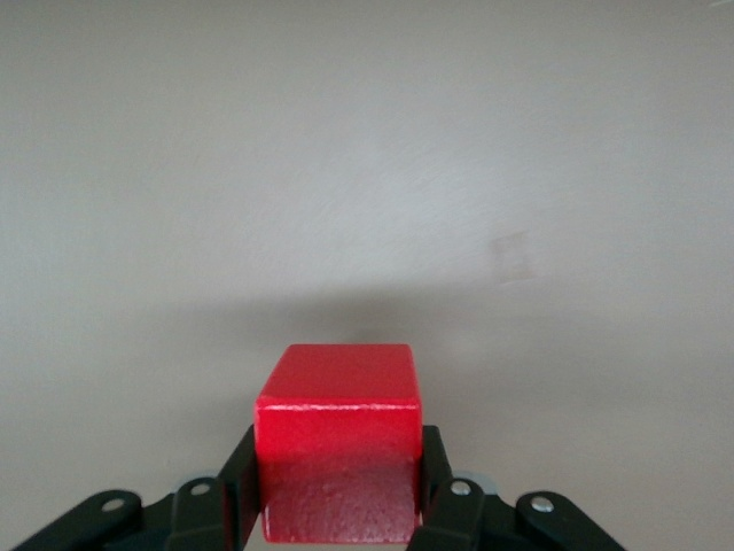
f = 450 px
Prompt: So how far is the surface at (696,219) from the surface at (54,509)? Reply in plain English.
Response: Straight-line distance, the surface at (696,219) to the surface at (54,509): 43.6 centimeters.

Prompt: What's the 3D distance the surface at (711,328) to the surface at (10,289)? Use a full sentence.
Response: The surface at (711,328) and the surface at (10,289) are 43.2 centimeters apart.

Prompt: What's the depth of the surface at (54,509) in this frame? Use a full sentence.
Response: Looking through the camera, the surface at (54,509) is about 27.6 centimeters away.

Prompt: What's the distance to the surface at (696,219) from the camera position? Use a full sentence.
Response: From where the picture was taken, the surface at (696,219) is about 26.8 centimeters away.

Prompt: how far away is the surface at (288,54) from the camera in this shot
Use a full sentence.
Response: The photo places the surface at (288,54) at a depth of 26.5 centimeters.

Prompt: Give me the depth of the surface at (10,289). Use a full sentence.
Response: The estimated depth of the surface at (10,289) from the camera is 27.1 centimeters.

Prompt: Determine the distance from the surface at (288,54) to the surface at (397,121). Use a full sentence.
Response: As the crow flies, the surface at (288,54) to the surface at (397,121) is 7.6 centimeters.

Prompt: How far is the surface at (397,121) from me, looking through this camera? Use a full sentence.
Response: Looking through the camera, the surface at (397,121) is about 26.6 centimeters away.

